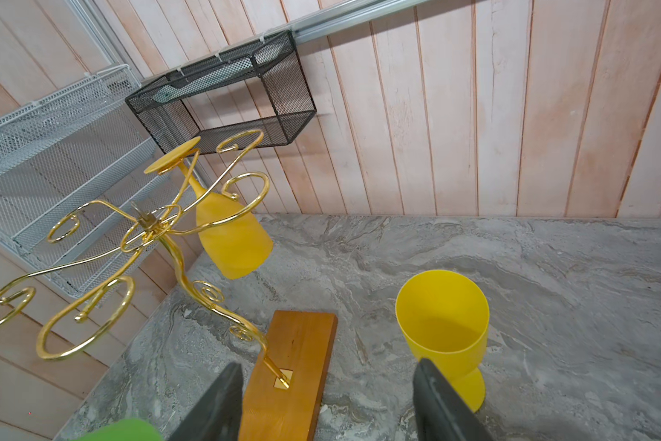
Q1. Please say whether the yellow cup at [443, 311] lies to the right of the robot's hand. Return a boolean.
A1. true

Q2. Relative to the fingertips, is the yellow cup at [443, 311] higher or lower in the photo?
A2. higher

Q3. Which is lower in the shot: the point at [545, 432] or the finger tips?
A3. the point at [545, 432]

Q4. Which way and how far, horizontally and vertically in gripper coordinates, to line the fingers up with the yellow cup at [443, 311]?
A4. 13.2 cm right, 14.9 cm down

